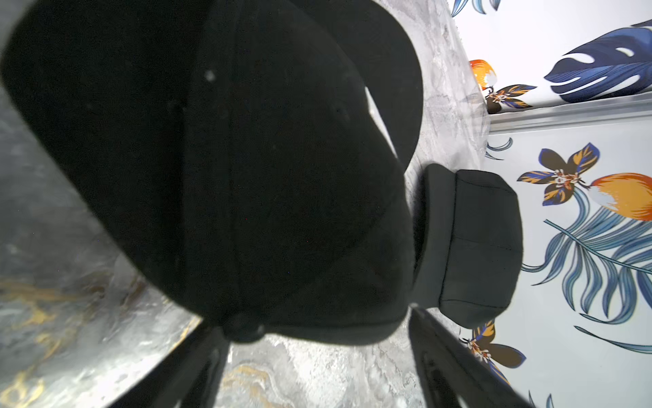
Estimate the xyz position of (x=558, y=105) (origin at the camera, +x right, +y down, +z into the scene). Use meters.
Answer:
(0.480, -0.164, 0.459)

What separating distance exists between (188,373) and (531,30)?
1.759 ft

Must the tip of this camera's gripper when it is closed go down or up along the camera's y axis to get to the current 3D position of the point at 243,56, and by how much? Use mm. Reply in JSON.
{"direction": "up", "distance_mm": 96}

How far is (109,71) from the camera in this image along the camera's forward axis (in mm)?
82

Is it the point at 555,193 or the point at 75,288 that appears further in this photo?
the point at 555,193

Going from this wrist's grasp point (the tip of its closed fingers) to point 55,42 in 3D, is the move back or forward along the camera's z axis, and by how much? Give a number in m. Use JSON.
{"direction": "back", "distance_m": 0.020}

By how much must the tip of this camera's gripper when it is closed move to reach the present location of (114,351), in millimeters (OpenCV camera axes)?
(-86, 12, 0)

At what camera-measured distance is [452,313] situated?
0.316 metres

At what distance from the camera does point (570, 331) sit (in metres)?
0.381

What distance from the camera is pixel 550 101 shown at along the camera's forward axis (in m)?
0.465

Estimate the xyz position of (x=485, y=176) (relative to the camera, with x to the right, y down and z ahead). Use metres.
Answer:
(0.232, -0.022, 0.322)

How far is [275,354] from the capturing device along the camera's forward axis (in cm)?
15.0

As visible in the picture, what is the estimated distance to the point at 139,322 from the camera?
0.100m

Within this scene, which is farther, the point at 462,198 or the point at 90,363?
the point at 462,198

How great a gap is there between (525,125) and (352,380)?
0.588 metres

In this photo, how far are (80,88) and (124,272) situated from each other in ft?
0.221

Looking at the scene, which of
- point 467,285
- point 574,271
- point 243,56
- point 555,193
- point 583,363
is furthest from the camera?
point 555,193

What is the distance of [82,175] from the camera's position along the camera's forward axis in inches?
3.31

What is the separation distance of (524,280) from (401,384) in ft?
1.121

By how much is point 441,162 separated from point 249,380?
31.1 cm

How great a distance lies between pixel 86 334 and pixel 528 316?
601 mm

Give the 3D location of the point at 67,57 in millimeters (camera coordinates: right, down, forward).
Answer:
(-85, -42, 76)

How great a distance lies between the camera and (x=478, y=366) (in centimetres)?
6.0

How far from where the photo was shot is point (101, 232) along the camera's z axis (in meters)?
0.091

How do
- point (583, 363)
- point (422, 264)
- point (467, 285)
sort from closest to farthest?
1. point (422, 264)
2. point (467, 285)
3. point (583, 363)

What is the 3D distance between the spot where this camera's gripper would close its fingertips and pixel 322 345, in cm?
10.4
